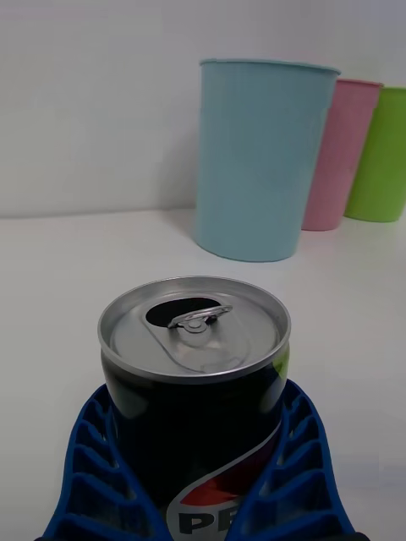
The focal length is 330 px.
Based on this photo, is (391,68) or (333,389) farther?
(391,68)

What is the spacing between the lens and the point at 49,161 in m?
0.503

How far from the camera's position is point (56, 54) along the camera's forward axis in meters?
0.447

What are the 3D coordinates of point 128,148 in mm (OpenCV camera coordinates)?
(-119, -201, 536)

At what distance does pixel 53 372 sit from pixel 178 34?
1.633 feet

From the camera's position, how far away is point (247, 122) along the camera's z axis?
0.355 meters

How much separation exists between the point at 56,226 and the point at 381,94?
56.1cm

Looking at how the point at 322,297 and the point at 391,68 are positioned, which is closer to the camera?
the point at 322,297

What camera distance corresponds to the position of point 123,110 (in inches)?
20.01

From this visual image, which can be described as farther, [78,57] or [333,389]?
[78,57]

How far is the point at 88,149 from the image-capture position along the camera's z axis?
1.689ft

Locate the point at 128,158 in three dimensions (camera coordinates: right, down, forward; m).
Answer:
(-0.119, -0.187, 0.544)

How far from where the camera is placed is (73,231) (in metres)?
0.489

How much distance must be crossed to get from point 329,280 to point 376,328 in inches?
3.84

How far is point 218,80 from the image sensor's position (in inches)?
13.90

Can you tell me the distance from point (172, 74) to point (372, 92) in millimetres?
296

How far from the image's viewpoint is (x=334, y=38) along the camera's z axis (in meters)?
0.580
